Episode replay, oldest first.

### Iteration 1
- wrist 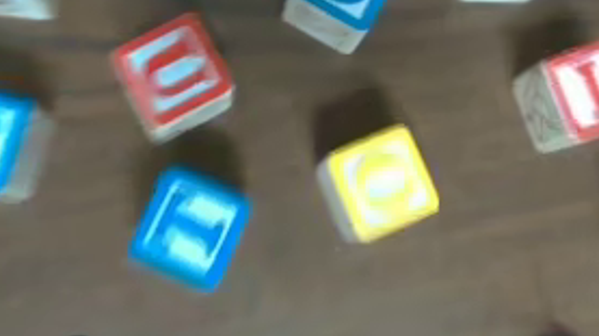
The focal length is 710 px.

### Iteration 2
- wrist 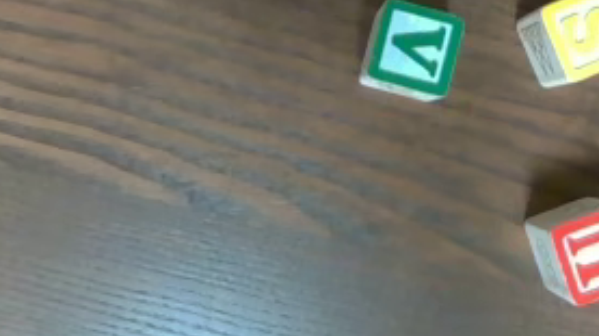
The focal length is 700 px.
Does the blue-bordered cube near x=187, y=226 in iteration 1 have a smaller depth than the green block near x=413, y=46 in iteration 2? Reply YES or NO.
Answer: YES
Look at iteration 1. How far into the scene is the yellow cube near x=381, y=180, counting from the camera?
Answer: approx. 23.3cm
